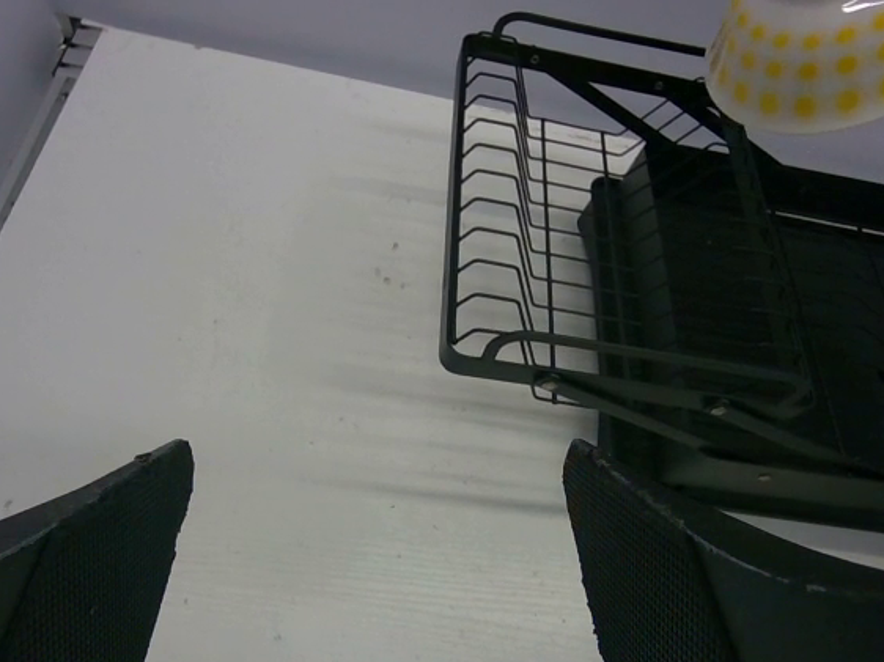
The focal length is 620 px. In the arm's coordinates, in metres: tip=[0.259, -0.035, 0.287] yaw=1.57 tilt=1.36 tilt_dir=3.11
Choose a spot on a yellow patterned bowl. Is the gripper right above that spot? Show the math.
Yellow patterned bowl: pixel (798, 66)
Where the gripper would land: (316, 635)
Offset right in the picture ≈ 0.197 m
Offset up in the picture ≈ 0.218 m
Picture right, in the arm's axes = (cos(yaw), sin(yaw)) = (cos(1.57), sin(1.57)) = (0.001, 1.000)
Picture up, in the arm's axes = (-sin(yaw), cos(yaw)) = (-1.000, 0.001)
Move = offset right × picture right + offset up × picture up = 0.197 × (0.001, 1.000) + 0.218 × (-1.000, 0.001) = (-0.218, 0.197) m
Goal = tip + move = (0.259, -0.035) + (-0.218, 0.197) = (0.041, 0.162) m
Distance to move = √((-0.218)² + 0.197²) = 0.294 m
Lined up (within 0.02 m)? 0.294 ≥ 0.02, so no
